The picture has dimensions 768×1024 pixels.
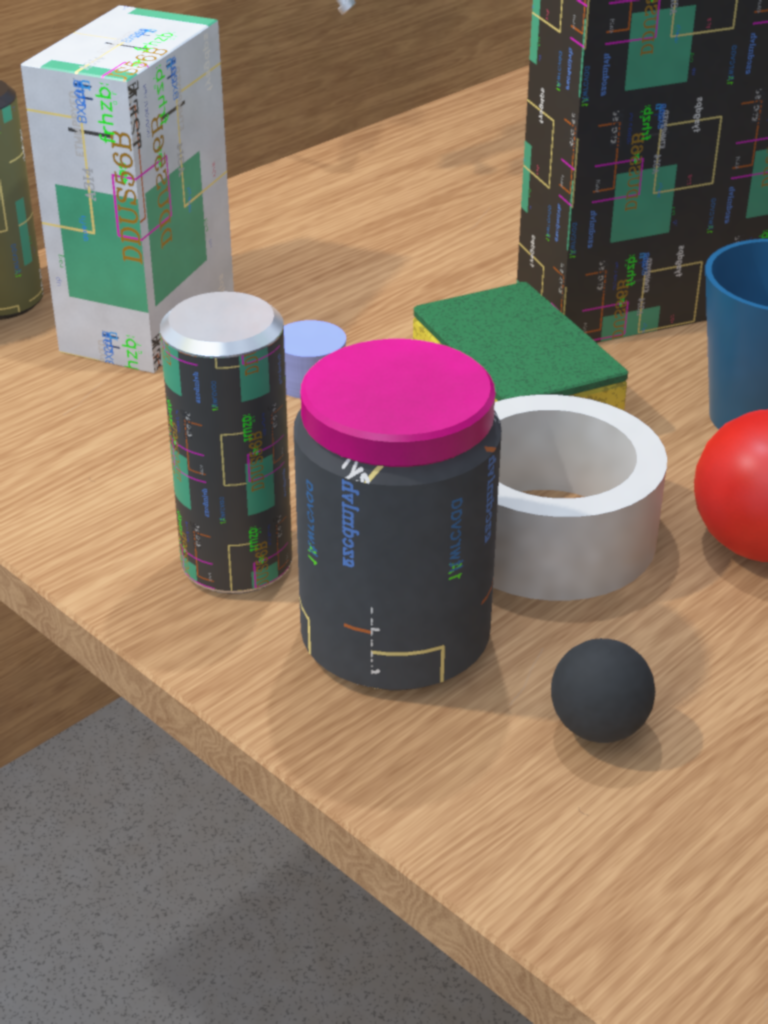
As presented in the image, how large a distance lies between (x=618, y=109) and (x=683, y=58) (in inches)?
1.71

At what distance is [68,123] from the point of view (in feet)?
2.707

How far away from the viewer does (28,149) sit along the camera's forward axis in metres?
1.309

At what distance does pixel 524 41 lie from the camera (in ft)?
5.599

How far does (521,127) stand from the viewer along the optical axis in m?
1.193

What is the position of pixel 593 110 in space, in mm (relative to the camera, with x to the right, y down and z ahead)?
(111, -213, 838)

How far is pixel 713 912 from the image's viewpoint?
0.585 m

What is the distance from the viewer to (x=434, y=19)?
62.66 inches

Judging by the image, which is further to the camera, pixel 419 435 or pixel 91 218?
pixel 91 218

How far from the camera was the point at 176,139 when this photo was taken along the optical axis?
86.0 centimetres

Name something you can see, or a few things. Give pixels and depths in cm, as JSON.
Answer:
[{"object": "can", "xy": [228, 439], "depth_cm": 68.1}]

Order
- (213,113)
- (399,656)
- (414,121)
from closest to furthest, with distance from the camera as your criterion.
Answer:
1. (399,656)
2. (213,113)
3. (414,121)

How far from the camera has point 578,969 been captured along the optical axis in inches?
22.19

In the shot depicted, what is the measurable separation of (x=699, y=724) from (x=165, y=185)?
0.415 m

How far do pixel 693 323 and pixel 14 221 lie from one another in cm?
40.5

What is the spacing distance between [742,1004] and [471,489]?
0.216 meters

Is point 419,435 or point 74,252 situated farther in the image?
point 74,252

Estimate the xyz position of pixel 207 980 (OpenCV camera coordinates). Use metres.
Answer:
(-0.155, 0.412, 1.390)
